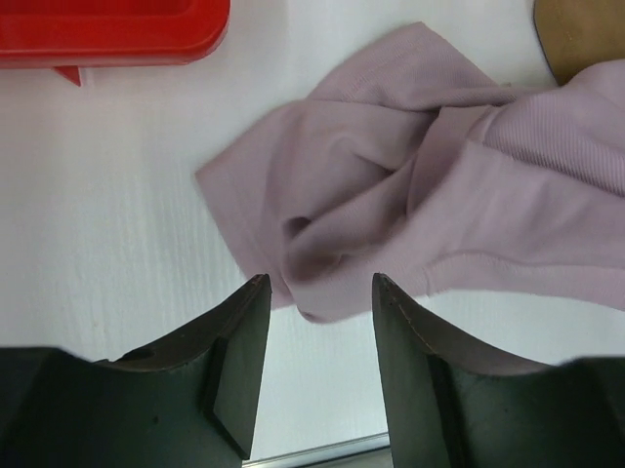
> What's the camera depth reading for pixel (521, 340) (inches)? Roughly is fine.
11 inches
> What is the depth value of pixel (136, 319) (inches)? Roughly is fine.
9 inches
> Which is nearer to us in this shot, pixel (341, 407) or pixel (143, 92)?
Pixel (143, 92)
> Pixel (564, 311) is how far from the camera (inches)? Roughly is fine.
12 inches
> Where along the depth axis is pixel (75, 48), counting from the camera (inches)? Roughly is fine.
5 inches
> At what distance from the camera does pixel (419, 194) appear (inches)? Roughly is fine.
8 inches
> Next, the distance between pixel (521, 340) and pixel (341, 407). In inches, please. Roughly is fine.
6 inches
